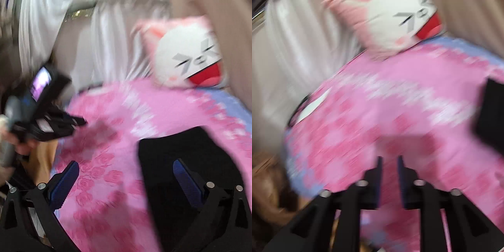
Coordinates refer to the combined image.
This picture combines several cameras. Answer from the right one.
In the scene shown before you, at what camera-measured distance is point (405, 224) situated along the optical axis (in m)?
0.112

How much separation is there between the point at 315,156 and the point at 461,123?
274mm

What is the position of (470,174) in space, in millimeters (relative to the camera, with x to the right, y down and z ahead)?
(128, 67, 121)

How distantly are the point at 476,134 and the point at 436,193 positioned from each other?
0.510 feet

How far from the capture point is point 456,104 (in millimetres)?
190

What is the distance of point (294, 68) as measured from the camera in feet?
0.894

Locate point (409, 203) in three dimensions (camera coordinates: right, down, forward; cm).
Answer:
(1.9, 4.8, 6.2)

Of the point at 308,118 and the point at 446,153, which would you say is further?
the point at 308,118

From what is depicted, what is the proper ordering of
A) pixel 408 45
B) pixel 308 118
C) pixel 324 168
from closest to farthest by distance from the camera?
pixel 324 168 < pixel 308 118 < pixel 408 45

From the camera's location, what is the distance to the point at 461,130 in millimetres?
161

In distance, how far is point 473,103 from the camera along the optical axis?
7.12 inches

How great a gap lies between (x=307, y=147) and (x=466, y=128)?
0.313 m

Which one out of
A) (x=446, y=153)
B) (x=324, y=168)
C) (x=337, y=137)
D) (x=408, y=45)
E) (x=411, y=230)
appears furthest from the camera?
(x=408, y=45)

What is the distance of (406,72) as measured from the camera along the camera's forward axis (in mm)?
283

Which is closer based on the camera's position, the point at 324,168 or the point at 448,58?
the point at 324,168

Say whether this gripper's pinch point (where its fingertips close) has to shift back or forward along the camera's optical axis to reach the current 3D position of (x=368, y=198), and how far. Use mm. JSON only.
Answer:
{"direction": "back", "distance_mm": 60}

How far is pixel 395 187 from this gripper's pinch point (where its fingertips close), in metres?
0.046

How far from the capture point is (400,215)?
0.399ft

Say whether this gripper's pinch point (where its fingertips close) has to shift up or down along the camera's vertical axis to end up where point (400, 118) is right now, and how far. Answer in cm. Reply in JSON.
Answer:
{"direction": "up", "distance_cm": 5.4}

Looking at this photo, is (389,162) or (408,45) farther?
(408,45)

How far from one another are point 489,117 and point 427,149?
0.461 feet

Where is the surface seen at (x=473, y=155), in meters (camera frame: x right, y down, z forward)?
(0.141, 0.043, 0.133)

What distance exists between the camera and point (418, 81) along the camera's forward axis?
0.251 metres

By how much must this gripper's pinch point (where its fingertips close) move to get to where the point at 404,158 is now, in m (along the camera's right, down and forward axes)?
(0.025, 0.007, 0.035)

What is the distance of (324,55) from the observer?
0.333 metres

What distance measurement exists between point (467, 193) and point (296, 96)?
0.482 metres
